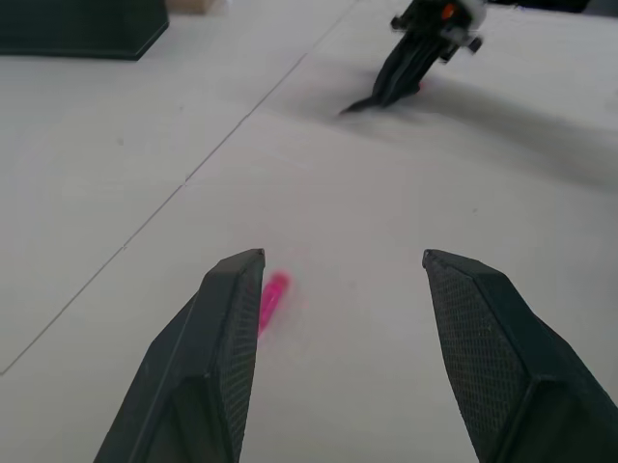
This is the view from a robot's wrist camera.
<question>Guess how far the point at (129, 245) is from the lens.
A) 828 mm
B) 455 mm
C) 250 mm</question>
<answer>C</answer>
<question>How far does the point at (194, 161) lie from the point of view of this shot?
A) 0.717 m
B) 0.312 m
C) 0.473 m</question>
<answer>B</answer>
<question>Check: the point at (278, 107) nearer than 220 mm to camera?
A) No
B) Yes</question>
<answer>A</answer>
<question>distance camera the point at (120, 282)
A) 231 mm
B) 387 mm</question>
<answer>A</answer>
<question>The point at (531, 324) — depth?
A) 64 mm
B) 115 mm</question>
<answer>A</answer>
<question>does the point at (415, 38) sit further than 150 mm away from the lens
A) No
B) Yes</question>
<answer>B</answer>
